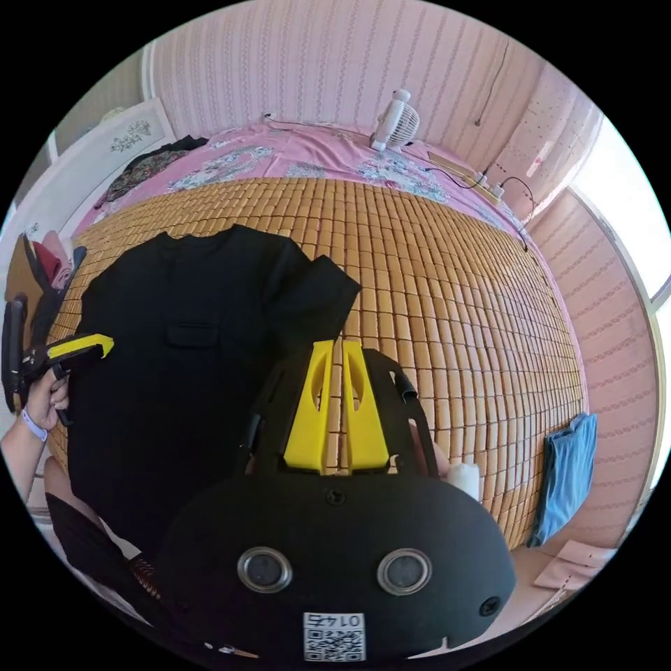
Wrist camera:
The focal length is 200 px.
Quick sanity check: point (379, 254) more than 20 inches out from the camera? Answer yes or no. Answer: No
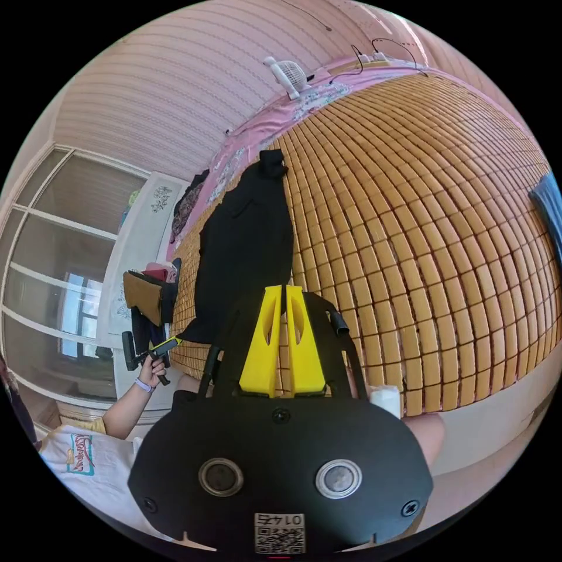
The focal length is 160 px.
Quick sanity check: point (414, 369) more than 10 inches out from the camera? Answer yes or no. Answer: No
